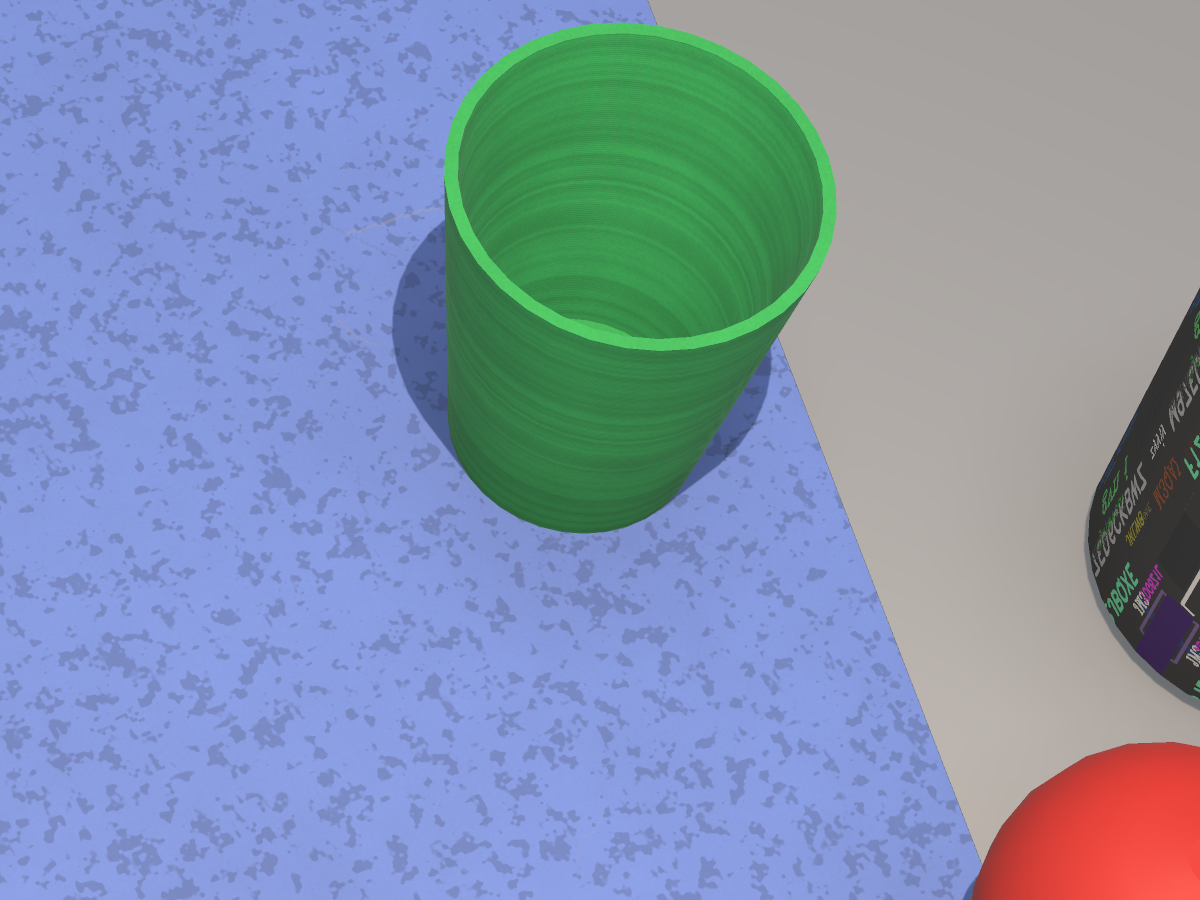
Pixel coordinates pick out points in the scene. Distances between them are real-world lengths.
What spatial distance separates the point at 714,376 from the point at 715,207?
0.065m

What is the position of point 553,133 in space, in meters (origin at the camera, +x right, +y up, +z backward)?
(-0.011, 0.072, -0.881)

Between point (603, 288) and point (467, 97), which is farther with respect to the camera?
point (603, 288)

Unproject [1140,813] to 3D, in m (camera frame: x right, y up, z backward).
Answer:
(0.113, -0.076, -0.809)

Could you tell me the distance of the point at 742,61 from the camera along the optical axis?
862 mm

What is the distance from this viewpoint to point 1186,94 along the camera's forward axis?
100.6 cm

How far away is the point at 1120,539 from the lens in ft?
2.953

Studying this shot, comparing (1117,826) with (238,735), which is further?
(238,735)

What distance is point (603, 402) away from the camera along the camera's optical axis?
2.768ft

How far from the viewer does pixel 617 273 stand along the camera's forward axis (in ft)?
3.028

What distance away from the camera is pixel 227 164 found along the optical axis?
950 mm

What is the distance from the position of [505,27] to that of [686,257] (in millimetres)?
108

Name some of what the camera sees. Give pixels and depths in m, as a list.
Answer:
- cup [625, 241]: 0.914 m

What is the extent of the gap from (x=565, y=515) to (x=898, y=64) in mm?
171

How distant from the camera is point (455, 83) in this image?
0.973 m

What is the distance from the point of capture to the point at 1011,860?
32.30 inches

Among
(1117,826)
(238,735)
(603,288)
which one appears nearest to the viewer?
(1117,826)

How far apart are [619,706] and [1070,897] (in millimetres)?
130
